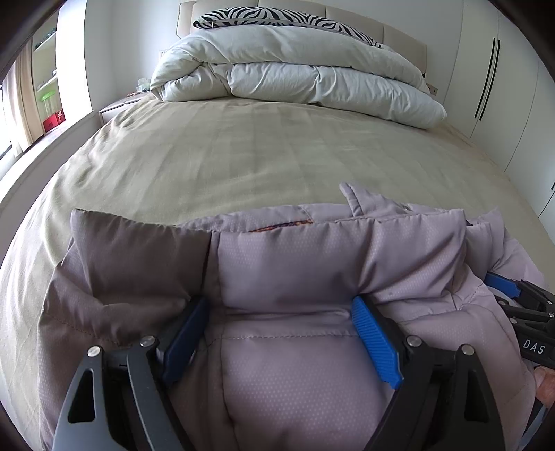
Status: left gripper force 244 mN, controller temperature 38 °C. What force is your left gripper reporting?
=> My left gripper is reporting a force of 244 mN.
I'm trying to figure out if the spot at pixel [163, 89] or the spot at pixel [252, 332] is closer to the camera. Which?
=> The spot at pixel [252, 332].
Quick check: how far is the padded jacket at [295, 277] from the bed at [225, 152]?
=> 8.6 inches.
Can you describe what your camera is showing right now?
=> A puffy mauve-grey padded jacket is bunched up on a bed with a beige sheet, with my black and blue grippers at it and a folded pale duvet and a zebra-striped item at the head of the bed.
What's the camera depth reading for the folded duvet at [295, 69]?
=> 16.8 inches.
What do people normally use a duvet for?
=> A duvet is used to keep a person warm while they sleep.
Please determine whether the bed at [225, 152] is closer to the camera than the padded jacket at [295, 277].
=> No.
